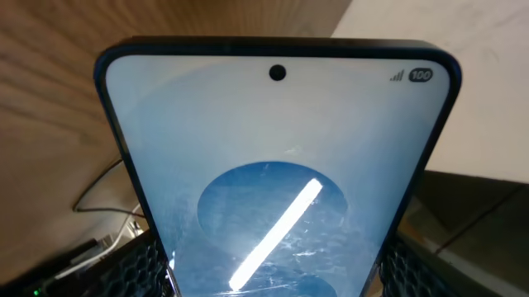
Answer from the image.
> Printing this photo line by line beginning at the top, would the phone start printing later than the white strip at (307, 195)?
No
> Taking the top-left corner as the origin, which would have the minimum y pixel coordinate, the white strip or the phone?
The phone
